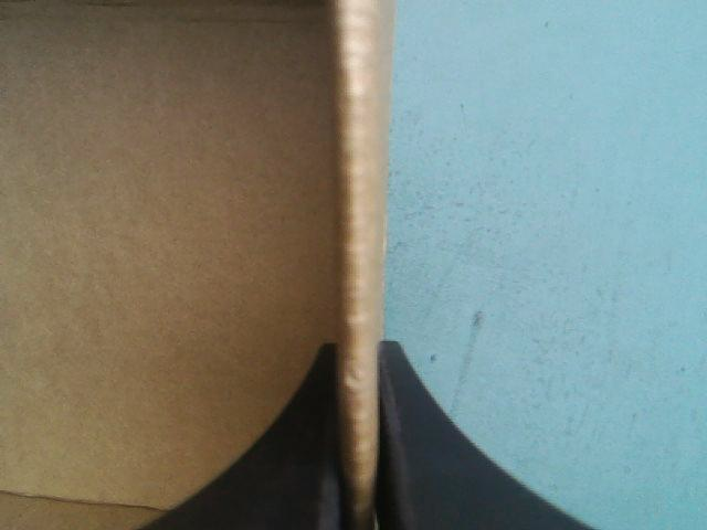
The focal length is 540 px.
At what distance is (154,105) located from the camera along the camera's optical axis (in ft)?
0.521

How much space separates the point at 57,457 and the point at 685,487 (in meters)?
0.345

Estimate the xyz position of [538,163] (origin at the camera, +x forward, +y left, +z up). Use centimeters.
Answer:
(36.8, -12.5, 5.1)

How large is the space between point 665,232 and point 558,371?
0.117 meters

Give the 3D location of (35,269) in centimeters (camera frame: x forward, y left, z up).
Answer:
(17.1, 9.8, -0.9)

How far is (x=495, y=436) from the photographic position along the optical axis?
1.105ft

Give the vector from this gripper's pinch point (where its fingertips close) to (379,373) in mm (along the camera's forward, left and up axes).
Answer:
(-21, -4, 7)

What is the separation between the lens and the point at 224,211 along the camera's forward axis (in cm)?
16.2

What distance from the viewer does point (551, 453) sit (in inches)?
13.23

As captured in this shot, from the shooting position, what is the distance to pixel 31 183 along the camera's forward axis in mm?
166

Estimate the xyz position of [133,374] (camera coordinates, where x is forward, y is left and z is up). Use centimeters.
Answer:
(17.5, 7.0, -4.3)

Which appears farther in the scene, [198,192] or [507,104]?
[507,104]

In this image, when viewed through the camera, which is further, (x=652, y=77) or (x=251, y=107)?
(x=652, y=77)

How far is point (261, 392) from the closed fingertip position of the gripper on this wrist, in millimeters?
60

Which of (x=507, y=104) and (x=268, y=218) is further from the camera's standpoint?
(x=507, y=104)

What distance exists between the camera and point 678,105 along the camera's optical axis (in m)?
0.376

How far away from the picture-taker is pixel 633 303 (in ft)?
1.157

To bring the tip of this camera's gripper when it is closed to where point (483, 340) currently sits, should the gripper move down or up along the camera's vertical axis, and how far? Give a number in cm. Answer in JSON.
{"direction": "down", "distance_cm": 3.2}

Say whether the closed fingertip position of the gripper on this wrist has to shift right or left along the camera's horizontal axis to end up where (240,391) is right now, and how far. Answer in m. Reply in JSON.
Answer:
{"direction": "left", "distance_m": 0.037}

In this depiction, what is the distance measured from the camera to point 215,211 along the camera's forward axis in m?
0.163

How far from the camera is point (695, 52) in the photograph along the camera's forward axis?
38.2cm

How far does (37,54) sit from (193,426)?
0.122m

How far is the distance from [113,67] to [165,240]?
52 millimetres

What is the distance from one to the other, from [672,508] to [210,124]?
1.153ft

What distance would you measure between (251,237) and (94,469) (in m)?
0.097
